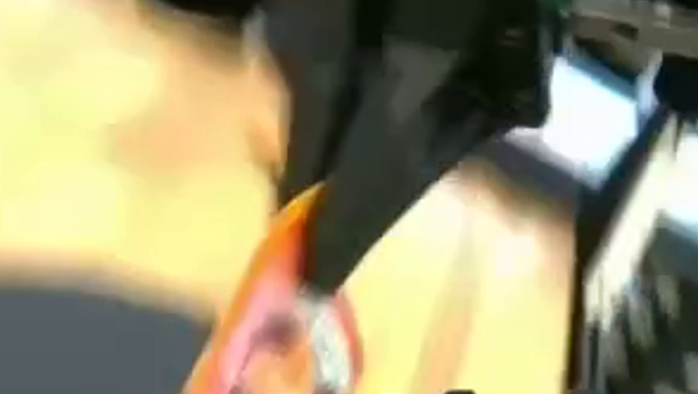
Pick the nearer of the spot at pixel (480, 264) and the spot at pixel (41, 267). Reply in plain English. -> The spot at pixel (41, 267) is closer to the camera.
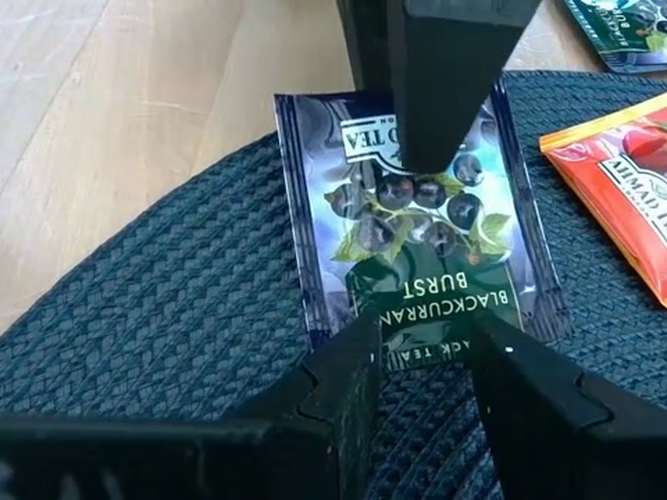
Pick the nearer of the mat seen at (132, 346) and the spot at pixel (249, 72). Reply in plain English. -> The mat seen at (132, 346) is closer to the camera.
